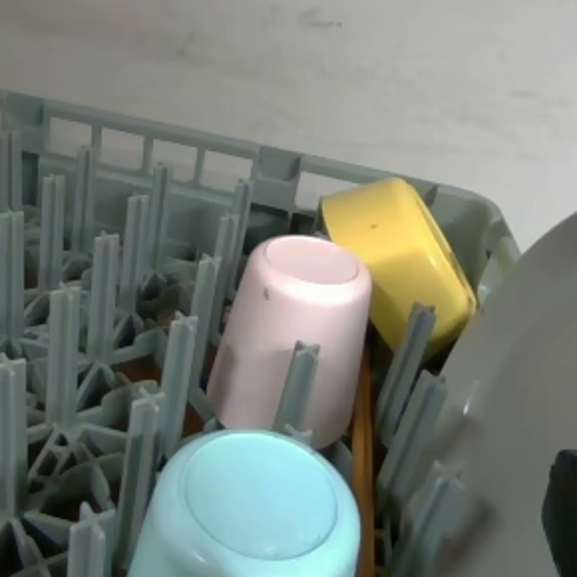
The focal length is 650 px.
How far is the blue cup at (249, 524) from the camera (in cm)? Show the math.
True span ≈ 5.6 cm
Opposite edges: (144, 524), (359, 524)
Apparent span = 359 - 144 = 215 px
Depth = focal length * true span / apparent span = 650 * 5.6 / 215 = 16.9 cm
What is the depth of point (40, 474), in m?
0.29
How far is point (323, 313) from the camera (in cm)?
28.2
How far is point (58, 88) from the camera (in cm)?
61.7
